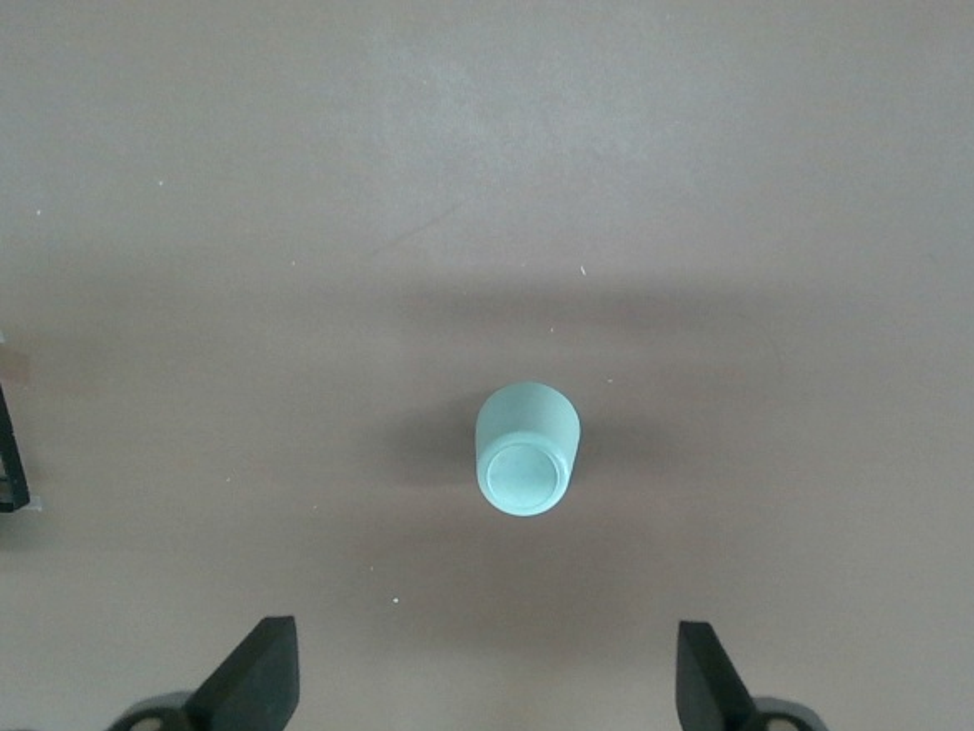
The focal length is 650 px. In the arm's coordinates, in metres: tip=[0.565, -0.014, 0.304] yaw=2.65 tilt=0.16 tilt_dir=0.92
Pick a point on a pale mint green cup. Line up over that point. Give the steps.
Pale mint green cup: pixel (526, 423)
Spot straight below the gripper: (527, 370)
Offset right in the picture: about 0.001 m
Offset up in the picture: about -0.019 m
Picture right, in the arm's axes = (cos(yaw), sin(yaw)) = (cos(2.65), sin(2.65)) = (-0.882, 0.472)
Picture up, in the arm's axes = (-sin(yaw), cos(yaw)) = (-0.472, -0.882)
Move = offset right * picture right + offset up * picture up = 0.001 * (-0.882, 0.472) + (-0.019) * (-0.472, -0.882) = (0.008, 0.017) m
Target = tip + move = (0.565, -0.014) + (0.008, 0.017) = (0.573, 0.003) m
Distance to move = sqrt(0.008^2 + 0.017^2) = 0.019 m
Already lined up (within 0.02 m)? 0.019 < 0.02, so yes
